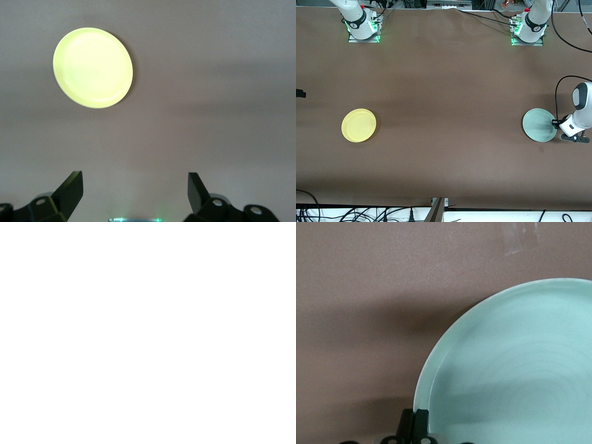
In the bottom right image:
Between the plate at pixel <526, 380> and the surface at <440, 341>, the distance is 0.07 m.
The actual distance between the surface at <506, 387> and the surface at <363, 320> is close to 0.11 m.
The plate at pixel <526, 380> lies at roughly 0.18 m from the camera.
